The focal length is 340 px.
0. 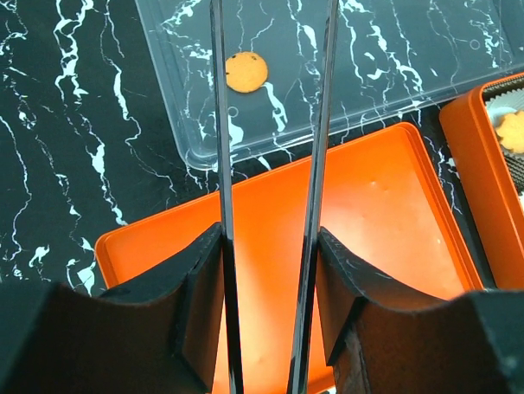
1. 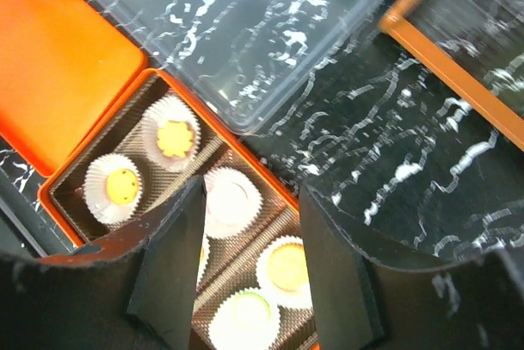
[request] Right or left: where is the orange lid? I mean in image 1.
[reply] Left
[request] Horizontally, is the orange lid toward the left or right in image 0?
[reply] Right
